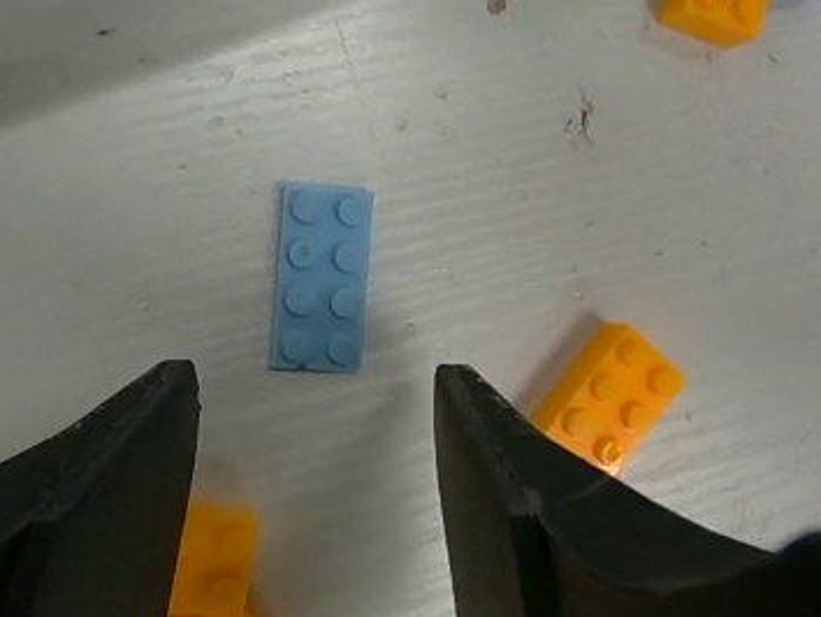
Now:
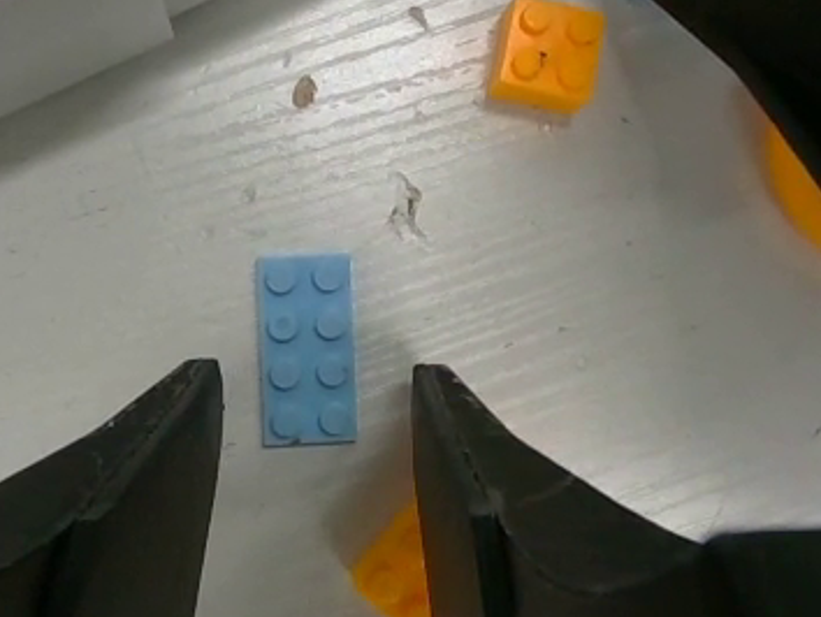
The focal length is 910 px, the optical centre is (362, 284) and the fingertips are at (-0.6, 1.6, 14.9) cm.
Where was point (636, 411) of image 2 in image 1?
[757, 326]
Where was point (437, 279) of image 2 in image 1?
[602, 187]
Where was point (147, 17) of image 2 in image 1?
out of view
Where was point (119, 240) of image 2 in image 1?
[318, 122]
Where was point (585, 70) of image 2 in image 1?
[757, 6]
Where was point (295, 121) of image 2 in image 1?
[488, 27]
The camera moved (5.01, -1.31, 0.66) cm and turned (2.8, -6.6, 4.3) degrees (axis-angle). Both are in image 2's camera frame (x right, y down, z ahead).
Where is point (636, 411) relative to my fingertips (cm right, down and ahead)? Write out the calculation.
Match in image 1: (757, 326)
Lens distortion: small
Corrected for the turn = (757, 326) rotated by (-2.8, 6.6, -4.3) degrees = (894, 339)
Shift in x = 894 − 636 = 258 px
Pixels from centre = 894 − 362 = 532 px
Depth = (focal length × move right − pixels from centre × move ahead) / shift = (910 × 5.01 − 532 × 0.66) / 258 = (4559.1 − 351.12) / 258 = 4207.98 / 258 = 16.3 cm
Right of the camera = (x − centre x) × depth / focal length = (636 − 362) × 16.3 / 910 = 4.9 cm
Down from the camera = (y − centre y) × depth / focal length = (411 − 284) × 16.3 / 910 = 2.3 cm
From the fingertips = (right, down, depth) − fingertips = (4.9, 2.3, 16.3) − (-0.6, 1.6, 14.9) = (5.5, 0.7, 1.4) cm
Would closing now pinch that exact spot? no
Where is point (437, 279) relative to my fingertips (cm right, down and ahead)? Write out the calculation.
Match in image 1: (602, 187)
Lens distortion: small
Corrected for the turn = (602, 187) rotated by (-2.8, 6.6, -4.3) degrees = (710, 207)
Shift in x = 710 − 437 = 273 px
Pixels from centre = 710 − 362 = 348 px
Depth = (focal length × move right − pixels from centre × move ahead) / shift = (910 × 5.01 − 348 × 0.66) / 273 = (4559.1 − 229.68) / 273 = 4329.42 / 273 = 15.9 cm
Right of the camera = (x − centre x) × depth / focal length = (437 − 362) × 15.9 / 910 = 1.3 cm
Down from the camera = (y − centre y) × depth / focal length = (279 − 284) × 15.9 / 910 = -0.1 cm
From the fingertips = (right, down, depth) − fingertips = (1.3, -0.1, 15.9) − (-0.6, 1.6, 14.9) = (1.9, -1.7, 1.0) cm
Would closing now pinch that exact spot? no
